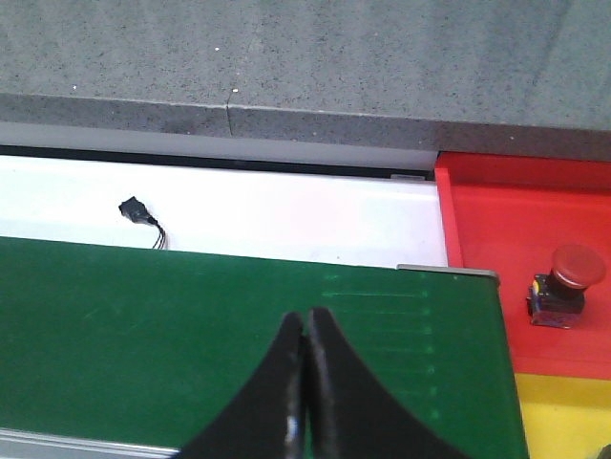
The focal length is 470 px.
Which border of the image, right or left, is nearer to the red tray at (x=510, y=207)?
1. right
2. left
1
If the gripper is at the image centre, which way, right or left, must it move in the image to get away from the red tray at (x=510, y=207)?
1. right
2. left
2
